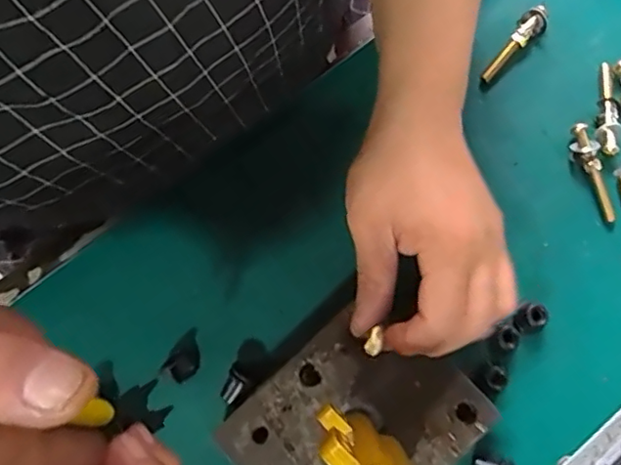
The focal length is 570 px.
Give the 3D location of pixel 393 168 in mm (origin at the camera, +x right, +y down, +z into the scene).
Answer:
(40, -31, 267)

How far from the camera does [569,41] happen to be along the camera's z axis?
354 mm

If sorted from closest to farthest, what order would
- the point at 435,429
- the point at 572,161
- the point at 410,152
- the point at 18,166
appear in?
the point at 18,166, the point at 410,152, the point at 435,429, the point at 572,161

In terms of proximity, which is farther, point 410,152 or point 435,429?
point 435,429

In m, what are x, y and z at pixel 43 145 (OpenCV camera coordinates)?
(-0.094, -0.032, 0.214)

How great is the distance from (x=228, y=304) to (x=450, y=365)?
136 millimetres

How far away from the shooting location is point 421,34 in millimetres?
268

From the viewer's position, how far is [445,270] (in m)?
0.253

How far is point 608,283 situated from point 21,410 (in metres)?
0.306

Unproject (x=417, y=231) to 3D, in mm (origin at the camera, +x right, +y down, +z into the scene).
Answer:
(49, -1, 259)

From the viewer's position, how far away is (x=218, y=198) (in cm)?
36.0

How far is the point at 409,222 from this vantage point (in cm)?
26.1

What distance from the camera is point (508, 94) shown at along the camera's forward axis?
353 mm

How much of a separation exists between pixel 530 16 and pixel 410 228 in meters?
0.193

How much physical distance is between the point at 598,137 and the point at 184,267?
0.268 m

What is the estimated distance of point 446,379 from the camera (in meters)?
0.306

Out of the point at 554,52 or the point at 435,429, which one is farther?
the point at 554,52

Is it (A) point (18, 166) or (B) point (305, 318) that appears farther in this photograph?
(B) point (305, 318)

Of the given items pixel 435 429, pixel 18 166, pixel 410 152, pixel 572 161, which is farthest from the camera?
pixel 572 161

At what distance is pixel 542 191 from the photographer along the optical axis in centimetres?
34.2

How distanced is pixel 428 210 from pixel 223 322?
156mm

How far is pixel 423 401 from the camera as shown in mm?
306

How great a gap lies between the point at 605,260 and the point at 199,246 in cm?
24.8
